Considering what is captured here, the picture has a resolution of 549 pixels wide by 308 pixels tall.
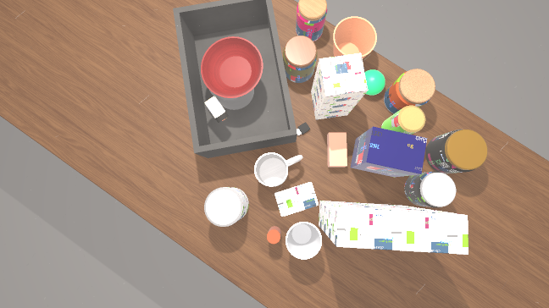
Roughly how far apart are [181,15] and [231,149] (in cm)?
29.5

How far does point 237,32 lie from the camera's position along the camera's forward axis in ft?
2.76

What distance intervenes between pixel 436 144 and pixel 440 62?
39.22 inches

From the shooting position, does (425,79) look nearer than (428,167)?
Yes

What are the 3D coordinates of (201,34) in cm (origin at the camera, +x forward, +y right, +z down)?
(84.0, -17.0, -28.0)

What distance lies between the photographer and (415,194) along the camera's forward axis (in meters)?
0.73

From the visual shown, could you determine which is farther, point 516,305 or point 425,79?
point 516,305

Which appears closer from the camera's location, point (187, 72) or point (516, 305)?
point (187, 72)

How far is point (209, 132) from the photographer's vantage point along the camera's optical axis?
82.3 centimetres

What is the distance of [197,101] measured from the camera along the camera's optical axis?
2.495 ft

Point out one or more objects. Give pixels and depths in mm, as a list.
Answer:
- jar (430,189): 692 mm
- cup (303,240): 793 mm

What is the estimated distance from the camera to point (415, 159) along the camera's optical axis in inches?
25.13

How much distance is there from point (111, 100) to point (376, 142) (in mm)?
597

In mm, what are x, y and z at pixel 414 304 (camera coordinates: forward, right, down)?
(777, 297, 316)

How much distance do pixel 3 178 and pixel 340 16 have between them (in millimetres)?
1605

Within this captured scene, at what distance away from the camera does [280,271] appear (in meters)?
0.79

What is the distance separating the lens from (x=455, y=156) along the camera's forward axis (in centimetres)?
69.2

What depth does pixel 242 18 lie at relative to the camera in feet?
2.61
